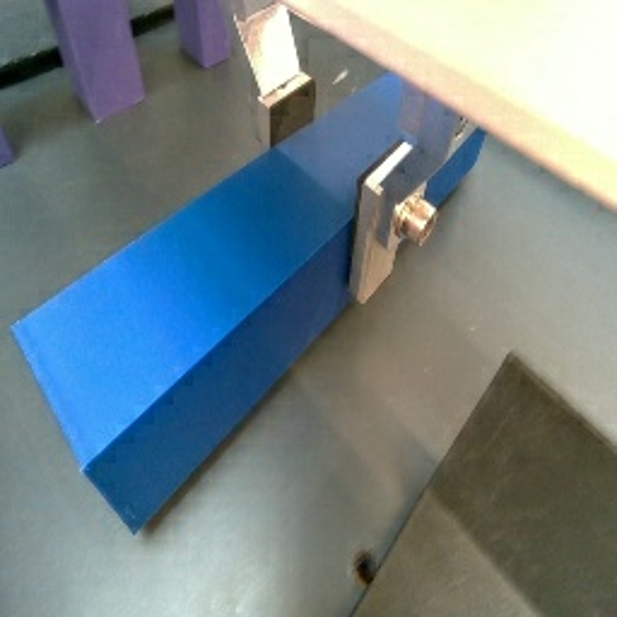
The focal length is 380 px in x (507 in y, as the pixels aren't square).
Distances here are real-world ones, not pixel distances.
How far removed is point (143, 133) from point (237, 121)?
0.169ft

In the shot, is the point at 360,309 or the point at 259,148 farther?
the point at 259,148

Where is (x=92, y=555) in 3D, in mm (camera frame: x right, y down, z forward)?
(-61, 53, 108)

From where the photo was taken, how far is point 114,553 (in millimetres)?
109

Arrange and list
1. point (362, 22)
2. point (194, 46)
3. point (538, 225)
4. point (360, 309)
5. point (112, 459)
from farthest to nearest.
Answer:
point (194, 46)
point (538, 225)
point (360, 309)
point (112, 459)
point (362, 22)

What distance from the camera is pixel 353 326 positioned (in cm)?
15.3

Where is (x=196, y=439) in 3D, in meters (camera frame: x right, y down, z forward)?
(-0.034, 0.031, 0.121)

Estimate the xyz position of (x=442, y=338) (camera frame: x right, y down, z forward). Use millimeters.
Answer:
(57, 8, 152)

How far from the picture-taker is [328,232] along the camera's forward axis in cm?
13.1

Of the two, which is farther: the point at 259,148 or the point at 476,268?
the point at 259,148

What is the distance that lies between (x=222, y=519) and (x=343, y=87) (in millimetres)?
205

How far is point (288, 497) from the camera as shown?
12.0 centimetres

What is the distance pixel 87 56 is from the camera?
0.623ft

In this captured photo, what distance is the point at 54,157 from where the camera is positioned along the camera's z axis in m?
0.191

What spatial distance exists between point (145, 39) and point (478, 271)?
0.241 metres

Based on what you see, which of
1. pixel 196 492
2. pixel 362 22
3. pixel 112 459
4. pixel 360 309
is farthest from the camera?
pixel 360 309

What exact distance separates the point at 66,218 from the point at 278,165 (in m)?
0.103

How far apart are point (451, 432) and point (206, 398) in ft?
0.280

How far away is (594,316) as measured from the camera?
0.535 ft

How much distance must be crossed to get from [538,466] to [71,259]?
180 mm

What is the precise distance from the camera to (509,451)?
10.5 cm

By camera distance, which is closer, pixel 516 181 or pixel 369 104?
pixel 369 104

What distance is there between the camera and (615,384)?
0.147 m
